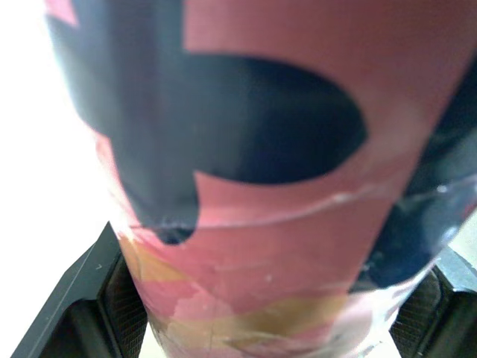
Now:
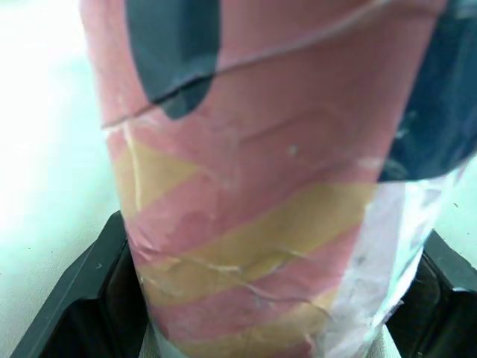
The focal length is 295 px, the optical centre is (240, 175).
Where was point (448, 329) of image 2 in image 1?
on the gripper
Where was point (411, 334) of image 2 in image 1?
on the gripper
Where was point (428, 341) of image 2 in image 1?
on the gripper
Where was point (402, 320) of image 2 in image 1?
on the gripper
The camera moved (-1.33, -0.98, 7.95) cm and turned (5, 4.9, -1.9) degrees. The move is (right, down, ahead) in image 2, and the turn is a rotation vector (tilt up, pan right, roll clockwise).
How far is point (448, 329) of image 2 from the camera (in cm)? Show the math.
Same point in image 1: it moves with the camera, so can't triangulate
Depth ≈ 6.1 cm
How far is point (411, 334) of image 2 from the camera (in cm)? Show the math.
Same point in image 1: it moves with the camera, so can't triangulate
Depth ≈ 6.7 cm
